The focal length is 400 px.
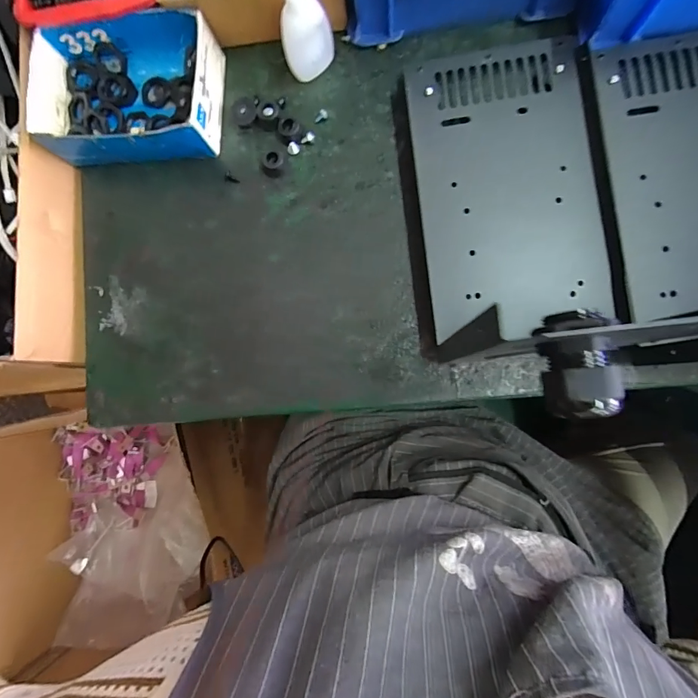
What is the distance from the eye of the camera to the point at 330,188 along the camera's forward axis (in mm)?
373

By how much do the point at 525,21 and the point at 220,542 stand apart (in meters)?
0.693

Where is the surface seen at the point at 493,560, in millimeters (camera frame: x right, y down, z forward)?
(96, 141, 269)

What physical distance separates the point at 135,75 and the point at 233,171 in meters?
0.148

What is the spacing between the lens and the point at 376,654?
18.6 cm

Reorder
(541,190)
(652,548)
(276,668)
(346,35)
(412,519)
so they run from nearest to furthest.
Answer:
1. (276,668)
2. (412,519)
3. (541,190)
4. (346,35)
5. (652,548)

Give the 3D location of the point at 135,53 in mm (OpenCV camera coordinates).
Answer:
(-206, -285, 389)

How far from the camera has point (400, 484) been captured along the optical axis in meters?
0.388

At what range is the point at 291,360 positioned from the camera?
36.6 cm

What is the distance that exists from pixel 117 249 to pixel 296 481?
30.9 cm

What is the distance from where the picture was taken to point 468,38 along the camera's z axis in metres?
0.369

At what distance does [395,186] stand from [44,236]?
0.331 m

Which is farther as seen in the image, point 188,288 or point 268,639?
point 188,288

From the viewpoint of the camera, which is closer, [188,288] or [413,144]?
[413,144]

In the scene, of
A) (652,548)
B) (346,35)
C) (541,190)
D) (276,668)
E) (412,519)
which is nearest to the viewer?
(276,668)

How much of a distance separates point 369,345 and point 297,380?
2.85 inches

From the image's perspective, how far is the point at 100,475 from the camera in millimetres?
776

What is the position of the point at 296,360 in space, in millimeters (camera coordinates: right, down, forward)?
(-47, 10, 366)

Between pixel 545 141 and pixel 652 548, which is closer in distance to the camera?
pixel 545 141

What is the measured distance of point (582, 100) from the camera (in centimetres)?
33.9

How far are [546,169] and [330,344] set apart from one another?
0.779ft

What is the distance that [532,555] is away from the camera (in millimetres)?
288

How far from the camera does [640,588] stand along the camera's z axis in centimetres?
43.9
